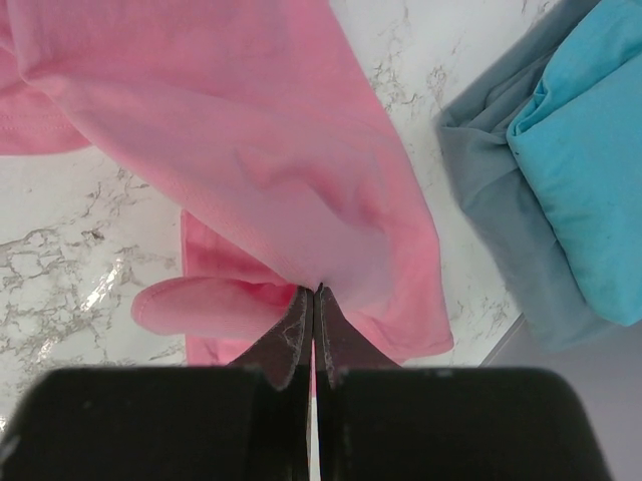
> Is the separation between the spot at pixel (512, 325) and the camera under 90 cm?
Yes.
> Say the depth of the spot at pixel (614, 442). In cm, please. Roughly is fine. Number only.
34
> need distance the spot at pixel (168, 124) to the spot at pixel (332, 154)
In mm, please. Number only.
98
